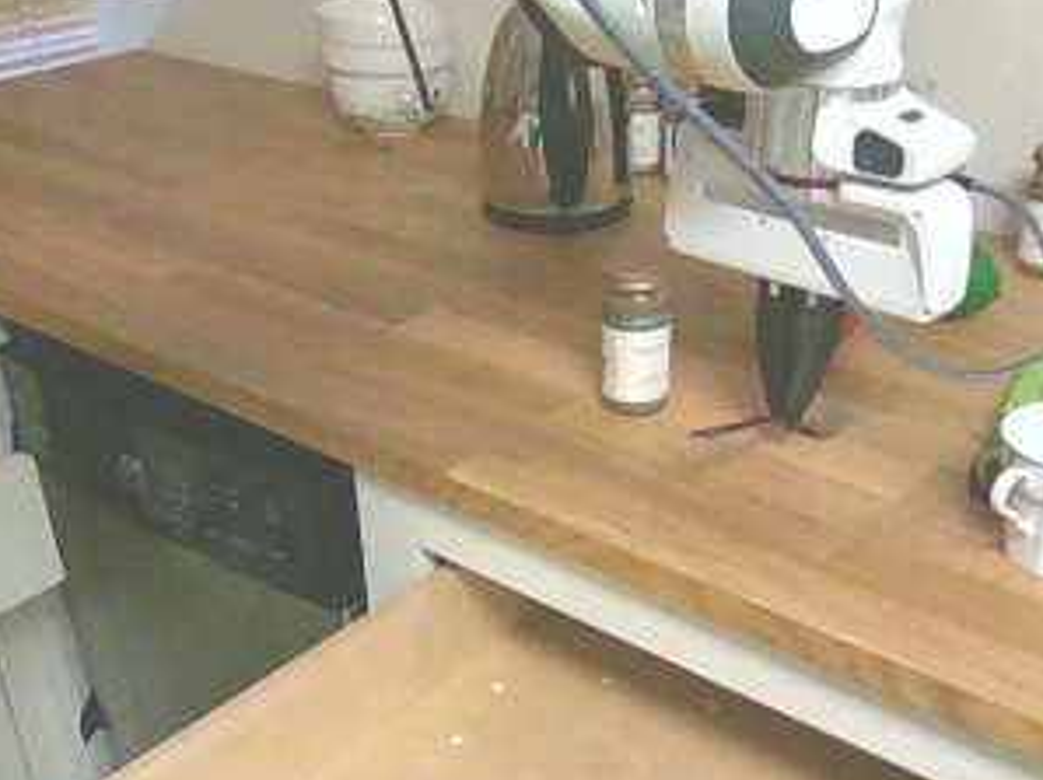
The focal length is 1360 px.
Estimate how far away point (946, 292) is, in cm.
75.7
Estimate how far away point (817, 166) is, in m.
0.755
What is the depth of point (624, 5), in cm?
68.7
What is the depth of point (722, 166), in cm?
82.4
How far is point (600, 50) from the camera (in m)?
0.724
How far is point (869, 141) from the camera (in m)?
0.732
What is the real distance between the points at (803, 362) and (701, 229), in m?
0.105
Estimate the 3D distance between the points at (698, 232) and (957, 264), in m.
0.171
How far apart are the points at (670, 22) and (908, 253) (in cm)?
19.1
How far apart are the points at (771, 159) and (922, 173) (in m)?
0.088
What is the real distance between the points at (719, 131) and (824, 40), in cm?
16.7
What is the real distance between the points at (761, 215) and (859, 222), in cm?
6.7
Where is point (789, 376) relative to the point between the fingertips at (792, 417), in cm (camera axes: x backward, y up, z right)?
2.5, 2.4, -0.7
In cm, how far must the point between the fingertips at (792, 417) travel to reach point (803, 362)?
4.8
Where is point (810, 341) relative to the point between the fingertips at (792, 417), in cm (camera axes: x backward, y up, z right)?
4.6, 4.3, 0.2
